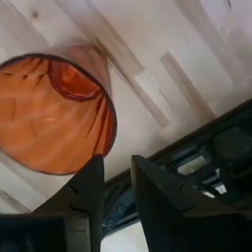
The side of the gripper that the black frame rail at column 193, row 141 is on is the right.
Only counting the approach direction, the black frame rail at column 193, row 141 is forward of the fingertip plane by 128 millimetres.
